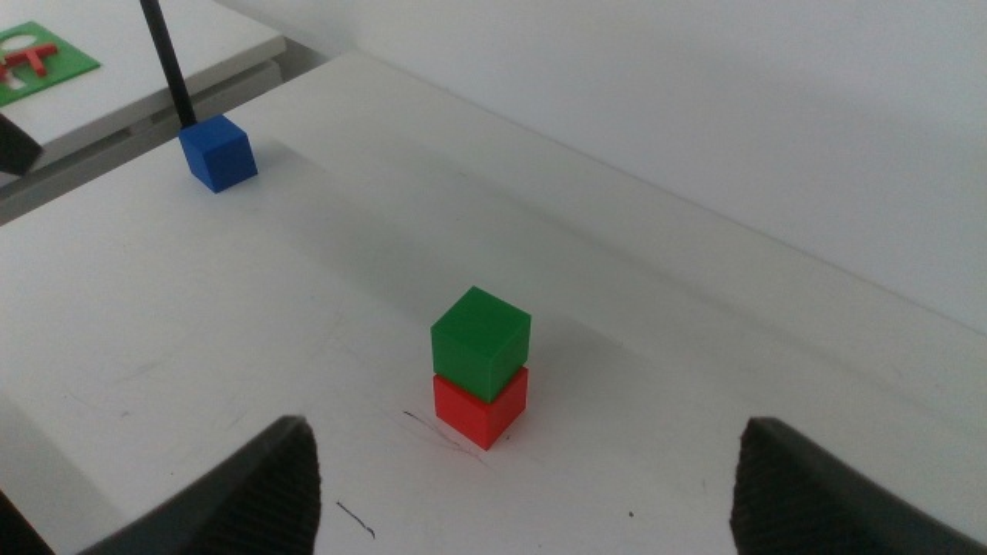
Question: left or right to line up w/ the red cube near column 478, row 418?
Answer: left

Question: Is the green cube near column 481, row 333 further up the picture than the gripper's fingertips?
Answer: yep

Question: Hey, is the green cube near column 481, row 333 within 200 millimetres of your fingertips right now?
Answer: nope

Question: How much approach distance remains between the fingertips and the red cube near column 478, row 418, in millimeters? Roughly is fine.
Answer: 328 millimetres

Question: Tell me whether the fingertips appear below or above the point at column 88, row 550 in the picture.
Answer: above

